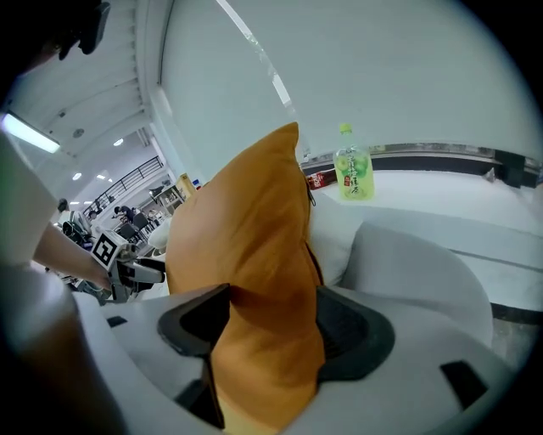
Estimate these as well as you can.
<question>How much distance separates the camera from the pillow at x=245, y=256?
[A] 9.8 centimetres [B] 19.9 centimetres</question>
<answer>A</answer>
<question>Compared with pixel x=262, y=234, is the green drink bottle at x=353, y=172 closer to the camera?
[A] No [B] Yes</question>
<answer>A</answer>
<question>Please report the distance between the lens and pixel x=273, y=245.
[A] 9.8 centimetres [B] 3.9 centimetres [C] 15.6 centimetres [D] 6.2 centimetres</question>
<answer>A</answer>
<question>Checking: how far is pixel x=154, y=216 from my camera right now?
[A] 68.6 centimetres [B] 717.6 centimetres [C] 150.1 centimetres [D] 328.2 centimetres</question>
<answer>D</answer>
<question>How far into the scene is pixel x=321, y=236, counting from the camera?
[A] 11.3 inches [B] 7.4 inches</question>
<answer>B</answer>
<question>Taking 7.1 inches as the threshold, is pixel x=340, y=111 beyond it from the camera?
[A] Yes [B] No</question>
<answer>A</answer>
